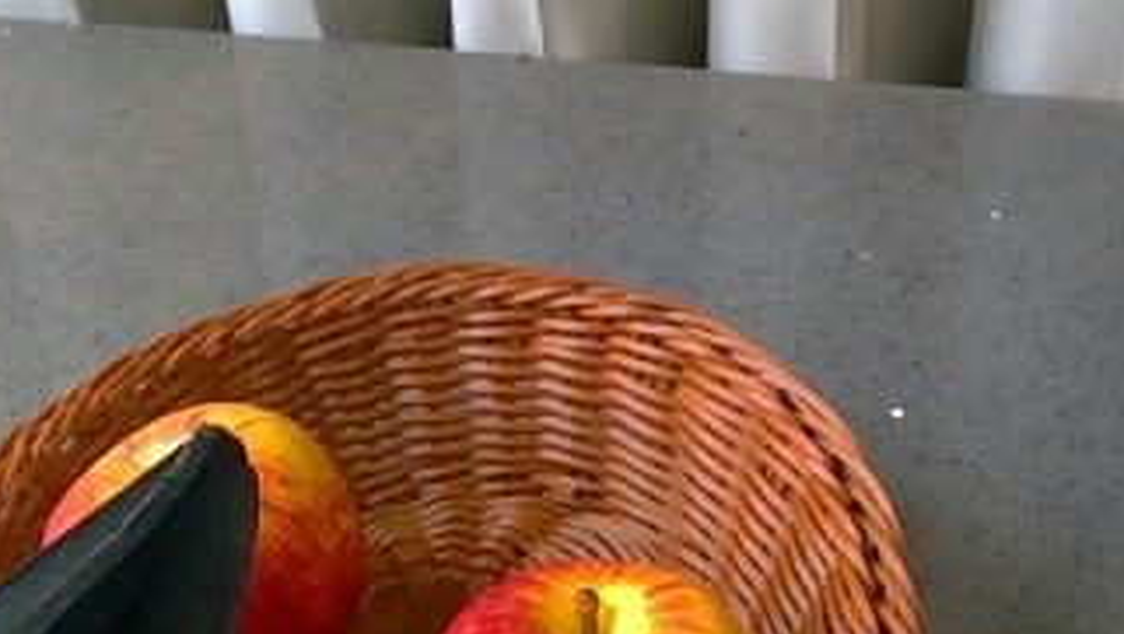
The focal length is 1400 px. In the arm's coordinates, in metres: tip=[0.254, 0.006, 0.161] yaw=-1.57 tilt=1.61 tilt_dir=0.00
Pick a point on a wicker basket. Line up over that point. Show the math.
Wicker basket: pixel (842, 485)
Where the gripper would land: below the picture
Offset right in the picture ~ 0.035 m
Offset up in the picture ~ 0.184 m
Picture right, in the arm's axes = (cos(yaw), sin(yaw)) = (cos(-1.57), sin(-1.57)) = (0.001, -1.000)
Picture up, in the arm's axes = (-sin(yaw), cos(yaw)) = (1.000, 0.001)
Move = offset right * picture right + offset up * picture up = 0.035 * (0.001, -1.000) + 0.184 * (1.000, 0.001) = (0.184, -0.035) m
Target = tip + move = (0.254, 0.006) + (0.184, -0.035) = (0.438, -0.029) m
Length of the move = sqrt(0.184**2 + (-0.035)**2) = 0.187 m
Already lined up (within 0.02 m)? 0.187 >= 0.02, so no
